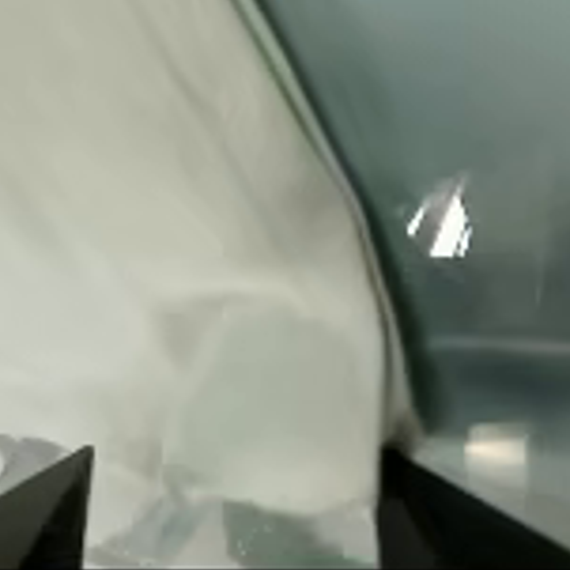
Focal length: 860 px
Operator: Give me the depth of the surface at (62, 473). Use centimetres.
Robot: About 17.2 cm from the camera.
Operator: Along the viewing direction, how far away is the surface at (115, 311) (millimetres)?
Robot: The depth is 211 mm.
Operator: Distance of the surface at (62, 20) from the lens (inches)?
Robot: Approximately 6.0 in.
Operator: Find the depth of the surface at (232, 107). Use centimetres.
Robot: About 14.9 cm.
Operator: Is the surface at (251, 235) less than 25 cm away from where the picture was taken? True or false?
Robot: True
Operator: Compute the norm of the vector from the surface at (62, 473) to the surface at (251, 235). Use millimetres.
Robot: The distance is about 61 mm.
